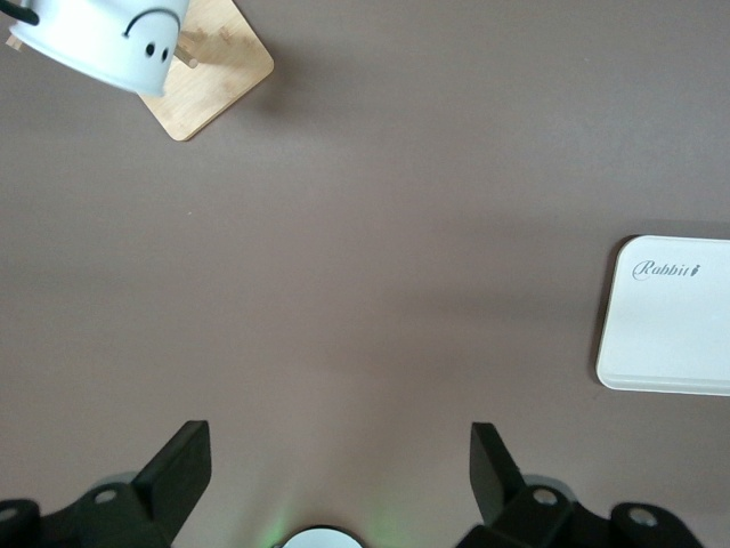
The horizontal offset in the image from the tool tip to the cup at [108, 47] is 15.4 centimeters to the left.
From the viewpoint of this photo, the cup at [108, 47] is 27.7 centimeters away.
